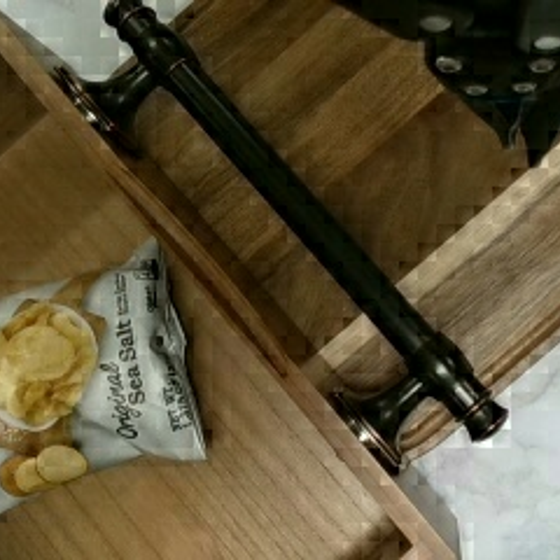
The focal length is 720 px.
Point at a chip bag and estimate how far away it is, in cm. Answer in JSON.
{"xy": [40, 390], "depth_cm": 38.8}
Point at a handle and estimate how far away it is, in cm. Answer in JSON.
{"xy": [302, 229], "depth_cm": 38.4}
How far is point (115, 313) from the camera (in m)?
0.395
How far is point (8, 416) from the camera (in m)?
0.389
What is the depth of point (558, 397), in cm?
44.5
